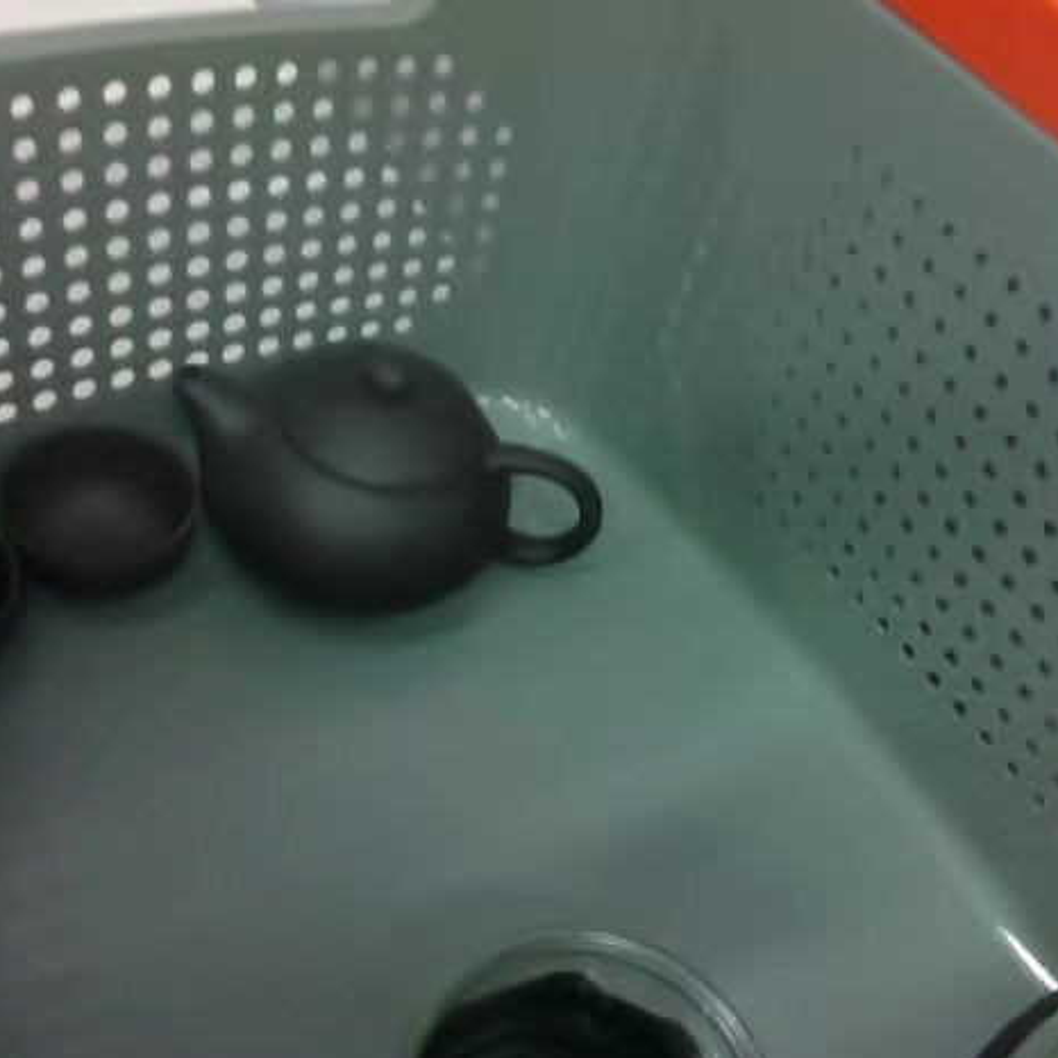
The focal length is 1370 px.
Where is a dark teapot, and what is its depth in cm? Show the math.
Pixel: (359, 475)
Opposite edges: (206, 502), (538, 451)
Apparent span = sqrt((538 - 206)^2 + (502 - 451)^2) = 336 px
Actual span: about 8.8 cm
Depth = focal length * actual span / apparent span = 1370 * 8.8 / 336 = 35.9 cm
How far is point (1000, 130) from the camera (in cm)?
30.5
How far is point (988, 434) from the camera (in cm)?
33.3
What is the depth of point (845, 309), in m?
0.355
